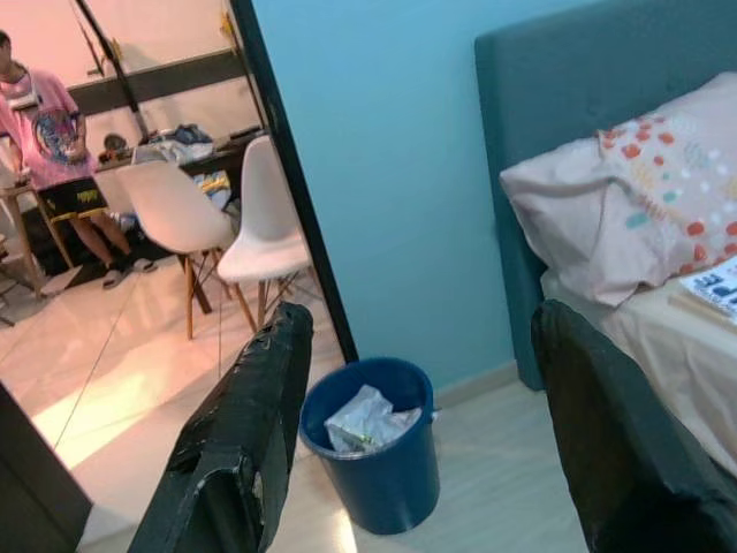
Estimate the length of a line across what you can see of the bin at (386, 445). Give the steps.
True size: about 24.4 cm
Endpoints: (314, 451), (433, 442)
Size in the image = sqrt((433 - 314)^2 + (451 - 442)^2) = 119 px
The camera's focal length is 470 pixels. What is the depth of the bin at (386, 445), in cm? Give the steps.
Depth = focal length * true size / size in the image = 470 * 24.4 / 119 = 96.4 cm
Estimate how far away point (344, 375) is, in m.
1.084
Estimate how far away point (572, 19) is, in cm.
91.7
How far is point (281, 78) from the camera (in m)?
0.889
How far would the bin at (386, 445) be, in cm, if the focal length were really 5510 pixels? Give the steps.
Depth = focal length * true size / size in the image = 5510 * 24.4 / 119 = 1129.8 cm
